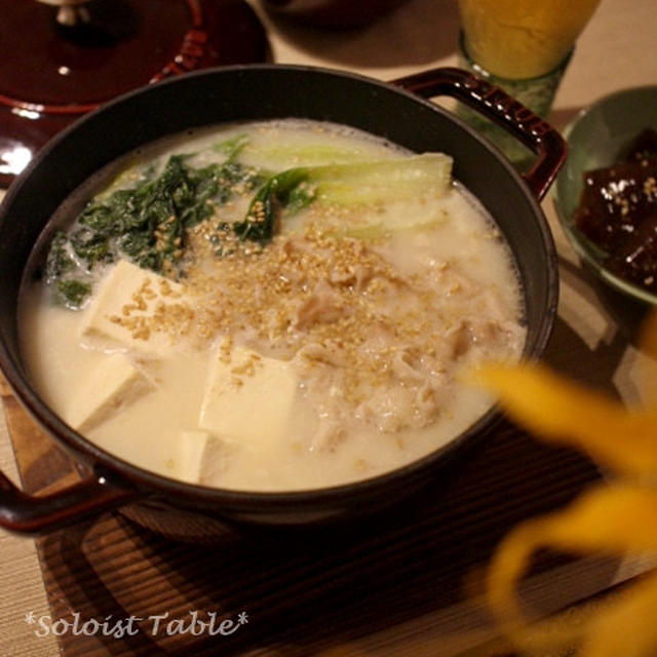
the tofu block at (249, 398) grasp width:
4cm
the pot handle at (498, 115) distance from viewpoint:
48cm
